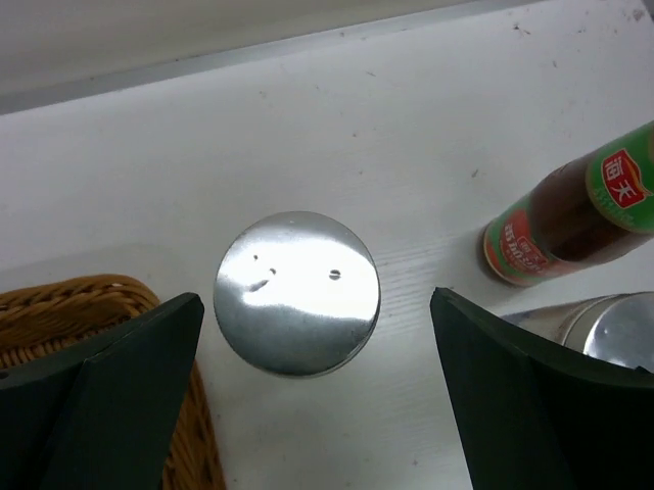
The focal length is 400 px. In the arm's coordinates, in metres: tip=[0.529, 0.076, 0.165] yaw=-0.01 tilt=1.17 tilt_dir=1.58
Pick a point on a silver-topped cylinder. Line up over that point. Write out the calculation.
Silver-topped cylinder: pixel (296, 293)
Going straight down, the gripper lands at: (315, 300)
Gap right in the picture ≈ -0.005 m
Gap up in the picture ≈ 0.000 m
Picture right, in the arm's axes = (cos(yaw), sin(yaw)) = (cos(-0.01), sin(-0.01)) = (1.000, -0.010)
Picture up, in the arm's axes = (-sin(yaw), cos(yaw)) = (0.010, 1.000)
Move = gap right · picture right + gap up · picture up = -0.005 · (1.000, -0.010) + 0.000 · (0.010, 1.000) = (-0.005, 0.000) m
Goal = tip + move = (0.529, 0.076) + (-0.005, 0.000) = (0.524, 0.076) m
Distance to move = √((-0.005)² + 0.000²) = 0.005 m
Lined up already (within 0.02 m)? 0.005 < 0.02, so yes
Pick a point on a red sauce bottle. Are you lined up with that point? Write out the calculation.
Red sauce bottle: pixel (572, 209)
Going straight down, the gripper lands at: (315, 300)
Gap right in the picture ≈ 0.115 m
Gap up in the picture ≈ 0.043 m
Picture right, in the arm's axes = (cos(yaw), sin(yaw)) = (cos(-0.01), sin(-0.01)) = (1.000, -0.010)
Picture up, in the arm's axes = (-sin(yaw), cos(yaw)) = (0.010, 1.000)
Move = gap right · picture right + gap up · picture up = 0.115 · (1.000, -0.010) + 0.043 · (0.010, 1.000) = (0.115, 0.042) m
Goal = tip + move = (0.529, 0.076) + (0.115, 0.042) = (0.644, 0.118) m
Distance to move = √(0.115² + 0.042²) = 0.122 m
Lined up (within 0.02 m)? 0.122 ≥ 0.02, so no
